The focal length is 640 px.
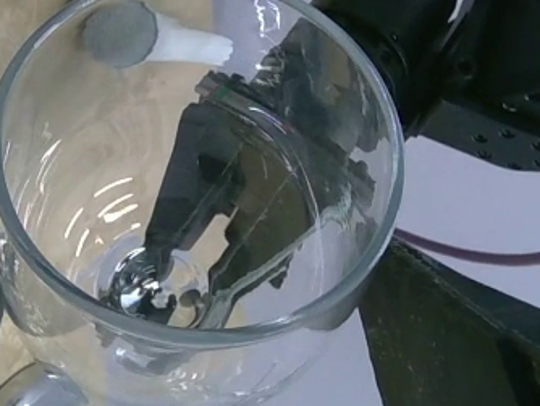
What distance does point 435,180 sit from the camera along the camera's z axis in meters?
0.70

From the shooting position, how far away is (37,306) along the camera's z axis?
110 millimetres

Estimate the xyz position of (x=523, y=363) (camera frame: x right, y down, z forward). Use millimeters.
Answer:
(28, 18, 77)

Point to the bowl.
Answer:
(143, 188)

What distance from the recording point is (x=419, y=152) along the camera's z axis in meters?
0.68

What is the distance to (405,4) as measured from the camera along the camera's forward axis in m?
0.28

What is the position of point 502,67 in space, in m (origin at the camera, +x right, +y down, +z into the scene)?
(0.094, -0.056, 0.270)

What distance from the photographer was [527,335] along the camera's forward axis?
0.281 feet

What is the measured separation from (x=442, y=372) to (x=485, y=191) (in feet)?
2.03

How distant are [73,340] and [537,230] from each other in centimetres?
66.9

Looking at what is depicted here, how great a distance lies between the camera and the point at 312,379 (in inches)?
31.75

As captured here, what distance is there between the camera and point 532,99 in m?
0.26

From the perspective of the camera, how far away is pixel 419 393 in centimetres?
11.1
